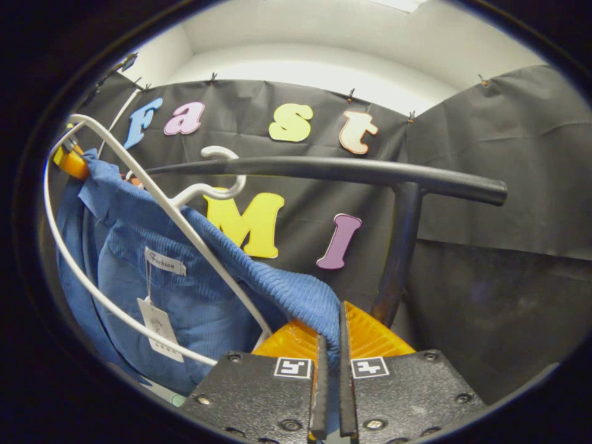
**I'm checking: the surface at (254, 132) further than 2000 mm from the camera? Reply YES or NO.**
NO.

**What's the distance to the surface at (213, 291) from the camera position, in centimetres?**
Around 17.0 cm.

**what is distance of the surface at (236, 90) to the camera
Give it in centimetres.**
81.1 cm, roughly.

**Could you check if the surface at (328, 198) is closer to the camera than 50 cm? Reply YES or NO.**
NO.

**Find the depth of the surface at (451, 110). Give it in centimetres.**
Roughly 54.1 cm from the viewpoint.

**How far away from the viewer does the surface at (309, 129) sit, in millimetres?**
It's about 838 mm away.

